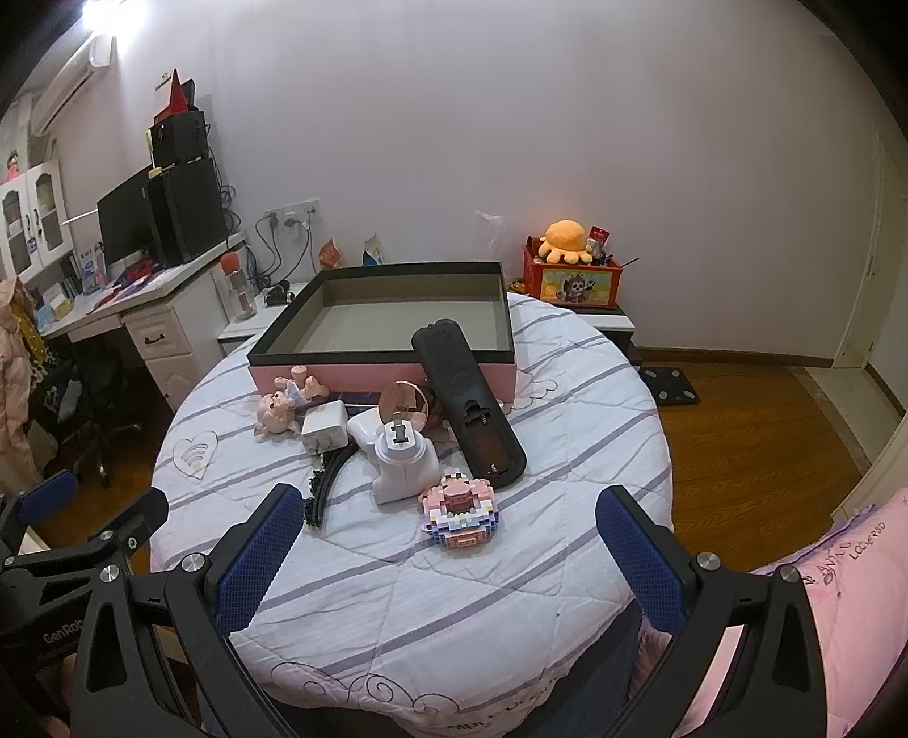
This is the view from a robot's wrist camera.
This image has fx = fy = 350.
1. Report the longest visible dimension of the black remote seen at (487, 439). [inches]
6.0 in
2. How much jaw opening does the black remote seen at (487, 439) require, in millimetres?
43 mm
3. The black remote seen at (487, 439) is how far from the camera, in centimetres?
27.5 cm
